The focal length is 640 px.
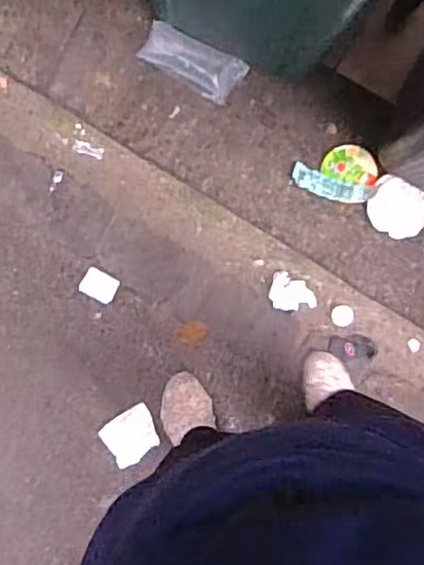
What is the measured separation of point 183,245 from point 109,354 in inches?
10.16

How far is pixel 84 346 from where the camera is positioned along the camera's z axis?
4.019 ft

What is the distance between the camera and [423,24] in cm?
110.9

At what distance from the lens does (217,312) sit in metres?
1.242

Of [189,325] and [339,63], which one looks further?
[189,325]

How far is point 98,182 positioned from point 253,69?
355 mm

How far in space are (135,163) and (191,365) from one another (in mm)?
406

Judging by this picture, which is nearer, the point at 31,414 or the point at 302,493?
the point at 302,493

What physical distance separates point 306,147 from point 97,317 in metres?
0.504

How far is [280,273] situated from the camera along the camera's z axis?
1.235 metres

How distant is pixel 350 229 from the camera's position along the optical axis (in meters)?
1.186

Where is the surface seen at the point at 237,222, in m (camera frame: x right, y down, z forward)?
(0.048, -0.114, 1.238)

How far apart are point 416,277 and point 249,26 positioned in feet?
1.758

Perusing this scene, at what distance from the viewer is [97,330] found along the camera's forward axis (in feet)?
4.012

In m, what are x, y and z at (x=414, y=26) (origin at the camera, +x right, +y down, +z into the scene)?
(0.339, -0.430, 1.118)

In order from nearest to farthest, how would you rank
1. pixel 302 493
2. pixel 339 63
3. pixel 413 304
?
1. pixel 302 493
2. pixel 339 63
3. pixel 413 304

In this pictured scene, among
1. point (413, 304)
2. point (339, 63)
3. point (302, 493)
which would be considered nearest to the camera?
point (302, 493)

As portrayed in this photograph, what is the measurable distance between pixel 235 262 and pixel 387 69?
1.426 ft

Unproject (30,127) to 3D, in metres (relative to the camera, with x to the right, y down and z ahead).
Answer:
(-0.351, -0.297, 1.221)

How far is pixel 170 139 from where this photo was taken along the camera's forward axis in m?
1.196

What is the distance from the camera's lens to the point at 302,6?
3.487 feet

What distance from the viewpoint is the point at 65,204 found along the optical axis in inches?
48.53
